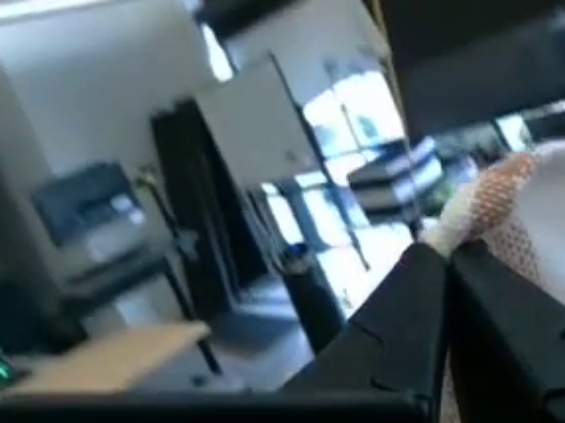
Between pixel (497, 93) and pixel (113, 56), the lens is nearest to pixel (497, 93).
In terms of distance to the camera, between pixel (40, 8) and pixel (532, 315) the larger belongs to pixel (40, 8).
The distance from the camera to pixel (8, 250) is 3.99 m.
